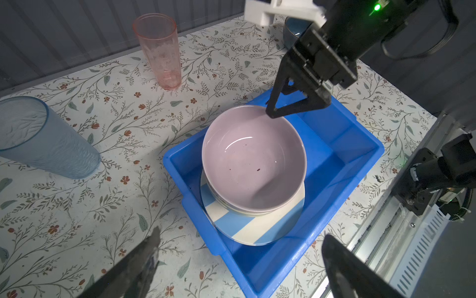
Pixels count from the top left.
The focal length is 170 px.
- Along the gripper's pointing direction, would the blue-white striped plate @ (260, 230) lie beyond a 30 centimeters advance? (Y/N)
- N
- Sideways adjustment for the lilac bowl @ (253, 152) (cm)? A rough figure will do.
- 3 centimeters to the right
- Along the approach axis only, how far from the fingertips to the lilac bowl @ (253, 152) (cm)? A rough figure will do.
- approx. 20 centimeters
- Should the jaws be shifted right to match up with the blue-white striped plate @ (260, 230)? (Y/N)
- Y
